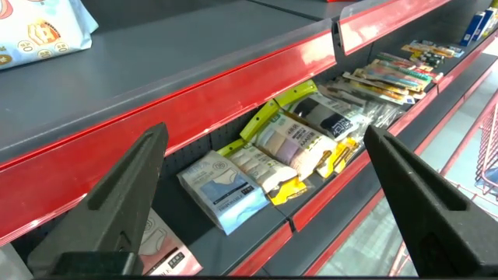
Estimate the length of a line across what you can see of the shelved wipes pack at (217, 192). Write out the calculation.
Real span ≈ 12.6 cm
Endpoints: (201, 207), (242, 172)
Span in pixels = √((242 − 201)² + (207 − 172)²) = 54 px
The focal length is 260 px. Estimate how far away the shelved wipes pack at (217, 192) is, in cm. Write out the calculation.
Distance = focal length × real span / span in pixels = 260 × 12.6 / 54 = 60.7 cm
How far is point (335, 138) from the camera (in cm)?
65.1
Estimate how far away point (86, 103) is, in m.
0.172
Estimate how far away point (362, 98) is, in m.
0.836
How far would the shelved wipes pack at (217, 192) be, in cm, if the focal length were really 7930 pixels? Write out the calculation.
Distance = focal length × real span / span in pixels = 7930 × 12.6 / 54 = 1850.3 cm
